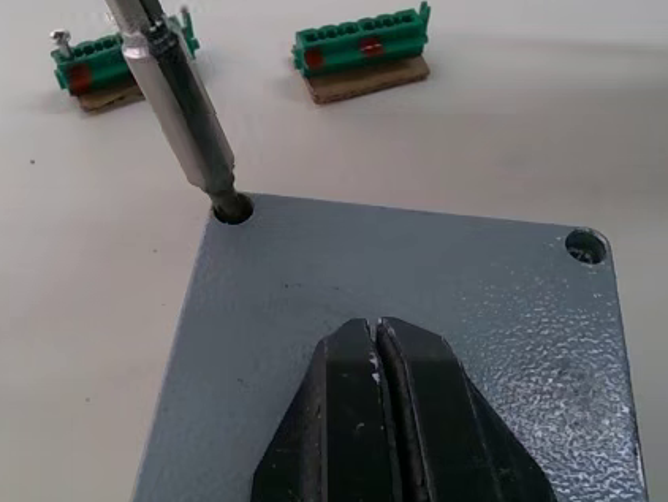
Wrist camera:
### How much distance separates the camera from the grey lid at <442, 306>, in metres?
Its depth is about 0.103 m.

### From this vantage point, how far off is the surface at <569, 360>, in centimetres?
Around 9.9 cm.

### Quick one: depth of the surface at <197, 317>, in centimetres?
10.0 cm from the camera.

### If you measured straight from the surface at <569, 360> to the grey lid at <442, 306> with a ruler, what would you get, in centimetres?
Somewhere around 2.2 cm.

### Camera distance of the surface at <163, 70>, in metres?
About 0.086 m.

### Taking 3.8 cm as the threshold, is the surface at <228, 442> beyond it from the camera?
Yes

